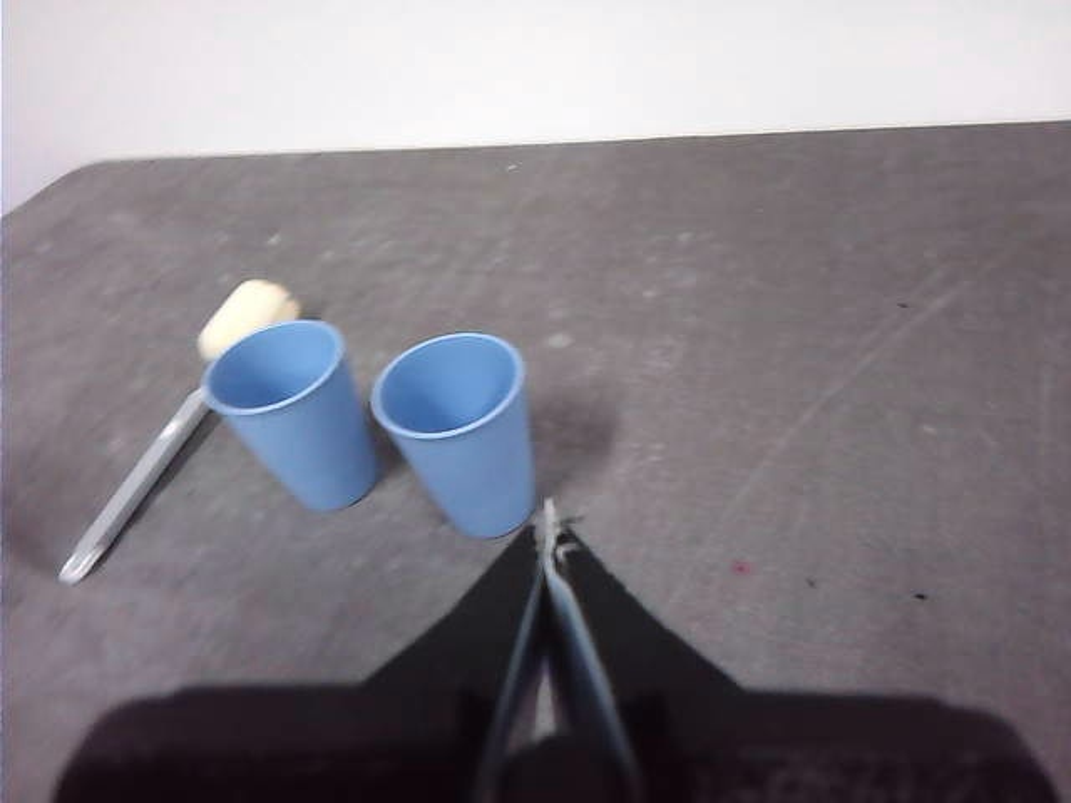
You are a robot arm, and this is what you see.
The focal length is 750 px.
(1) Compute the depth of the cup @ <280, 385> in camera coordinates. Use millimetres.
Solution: about 480 millimetres
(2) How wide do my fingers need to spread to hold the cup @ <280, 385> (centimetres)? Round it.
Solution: about 7 centimetres
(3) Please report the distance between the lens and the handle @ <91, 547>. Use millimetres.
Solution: about 494 millimetres
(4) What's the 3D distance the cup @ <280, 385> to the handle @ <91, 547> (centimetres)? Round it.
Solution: about 17 centimetres
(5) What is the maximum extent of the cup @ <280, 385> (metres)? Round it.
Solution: about 0.12 metres
